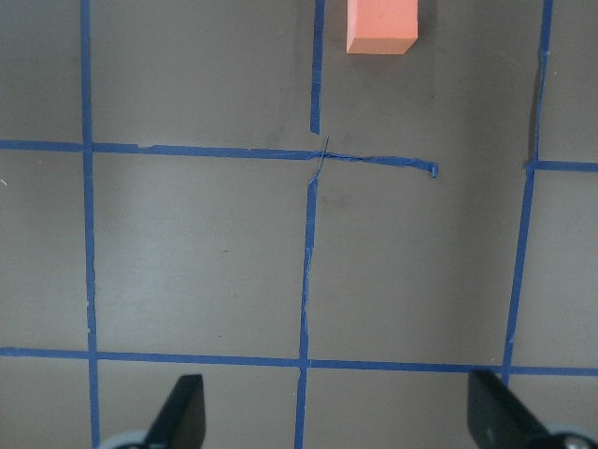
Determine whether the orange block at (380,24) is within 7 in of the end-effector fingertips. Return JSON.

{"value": false}

